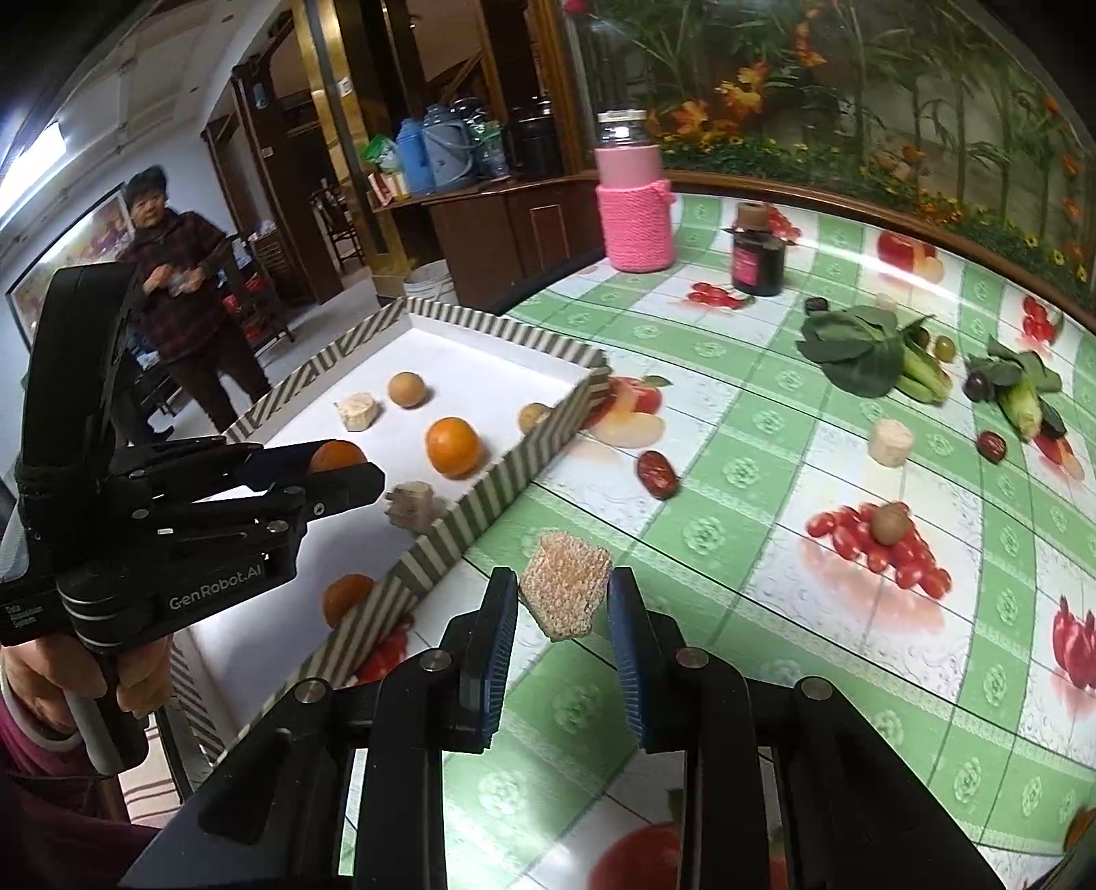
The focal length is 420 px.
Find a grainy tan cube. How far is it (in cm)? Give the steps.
Position in the image: (565, 582)
Endpoints: (544, 631), (584, 541)
Size in the image = √((584 − 544)² + (631 − 541)²) = 98 px
Real size ≈ 2.9 cm
Depth = focal length × real size / size in the image = 420 × 2.9 / 98 = 12.4 cm
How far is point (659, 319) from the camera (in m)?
0.346
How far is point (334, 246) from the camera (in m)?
3.379
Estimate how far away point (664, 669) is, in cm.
7.6
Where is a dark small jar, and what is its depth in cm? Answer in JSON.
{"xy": [759, 251], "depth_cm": 32.8}
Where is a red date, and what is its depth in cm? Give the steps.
Position in the image: (656, 474)
Endpoints: (643, 452), (670, 497)
Size in the image = √((670 − 643)² + (497 − 452)²) = 52 px
Real size ≈ 2.8 cm
Depth = focal length × real size / size in the image = 420 × 2.8 / 52 = 22.6 cm
